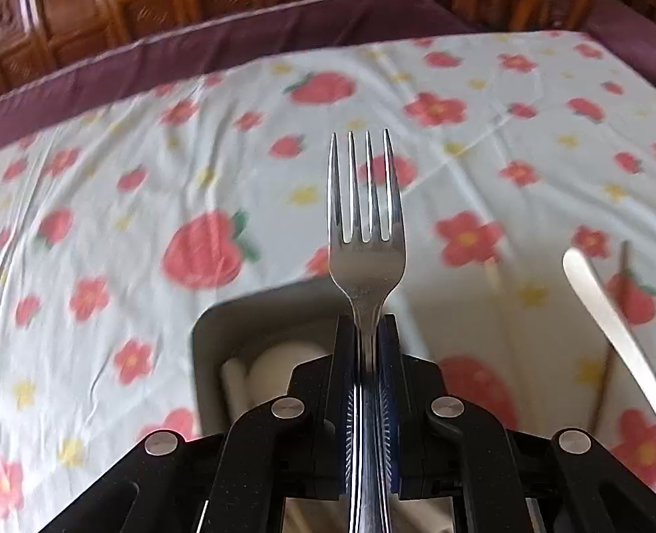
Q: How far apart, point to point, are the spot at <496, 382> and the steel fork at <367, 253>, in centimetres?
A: Approx. 15.7 cm.
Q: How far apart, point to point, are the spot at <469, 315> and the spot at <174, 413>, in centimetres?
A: Approx. 21.1 cm.
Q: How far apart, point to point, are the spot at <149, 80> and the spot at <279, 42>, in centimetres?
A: Approx. 29.4 cm.
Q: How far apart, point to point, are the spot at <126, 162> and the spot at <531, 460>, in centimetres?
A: Approx. 45.8 cm.
